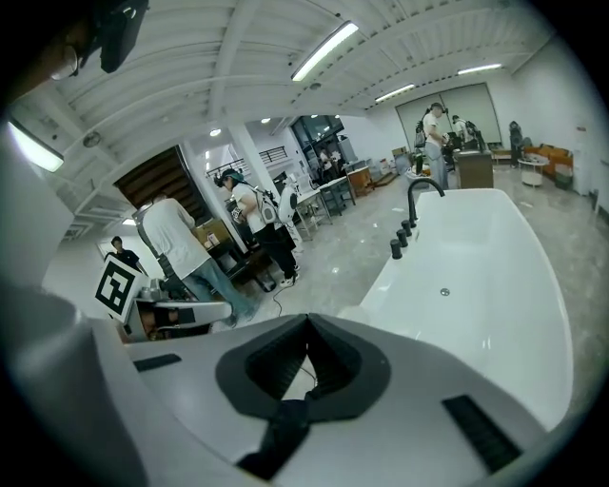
Q1. In this image, is the black faucet at (412, 204) over 400 millimeters away from the camera? (yes/no)
A1. Yes.

Q2. Where along the depth axis is pixel (423, 293), counting from the camera? I need it in mm. Number only.
A2. 405

Q3. Pixel (236, 183) and pixel (264, 279): how much farther off is the second one? I need it in mm. Number only.
A3. 527

Q4. How far off is pixel (199, 286) from whoever took this picture? I need it in mm. Number only.
A4. 1220

Q5. Which object lies further away from the lens, pixel (196, 266) or pixel (211, 299)?
A5. pixel (211, 299)

